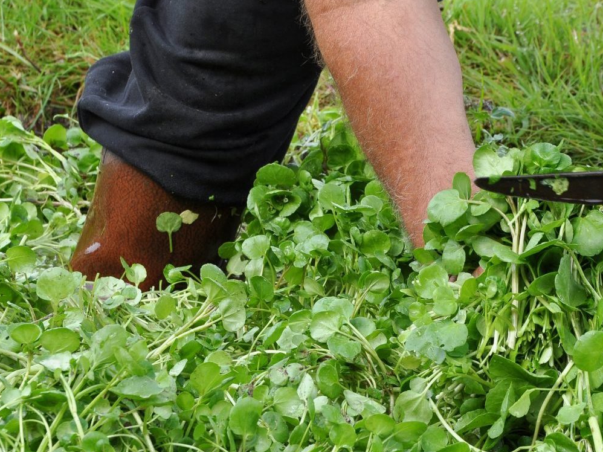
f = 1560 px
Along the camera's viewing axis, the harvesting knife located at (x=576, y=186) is 1.17 meters out.
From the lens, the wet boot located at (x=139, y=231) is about 1.55 meters away.
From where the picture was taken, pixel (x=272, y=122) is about 1.57 meters away.
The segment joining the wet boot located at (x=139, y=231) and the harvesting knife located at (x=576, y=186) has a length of 0.56 meters.
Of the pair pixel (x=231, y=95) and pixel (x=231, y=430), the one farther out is pixel (x=231, y=95).
